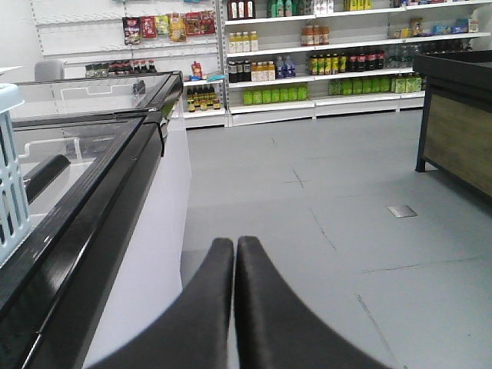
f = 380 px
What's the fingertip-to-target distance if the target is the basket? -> Around 33.6 centimeters to the basket.
